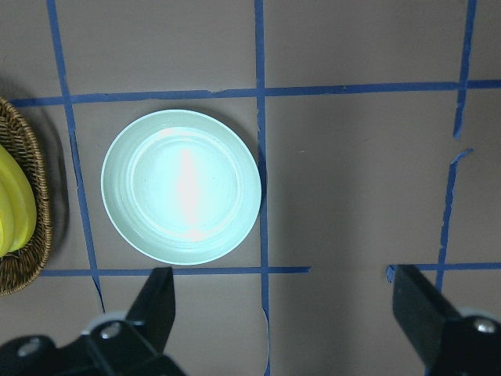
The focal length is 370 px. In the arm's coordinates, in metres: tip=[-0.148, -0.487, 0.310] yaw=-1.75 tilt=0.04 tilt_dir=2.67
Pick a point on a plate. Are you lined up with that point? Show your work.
Plate: pixel (182, 183)
Where the gripper would land: (274, 156)
Gap right in the picture ~ -0.118 m
Gap up in the picture ~ -0.032 m
Picture right, in the arm's axes = (cos(yaw), sin(yaw)) = (cos(-1.75), sin(-1.75)) = (-0.178, -0.984)
Picture up, in the arm's axes = (-sin(yaw), cos(yaw)) = (0.984, -0.178)
Move = gap right * picture right + gap up * picture up = -0.118 * (-0.178, -0.984) + (-0.032) * (0.984, -0.178) = (-0.010, 0.122) m
New position = tip + move = (-0.148, -0.487) + (-0.010, 0.122) = (-0.158, -0.365) m
Length of the move = sqrt((-0.010)**2 + 0.122**2) = 0.122 m
Lined up (within 0.02 m)? 0.122 >= 0.02, so no
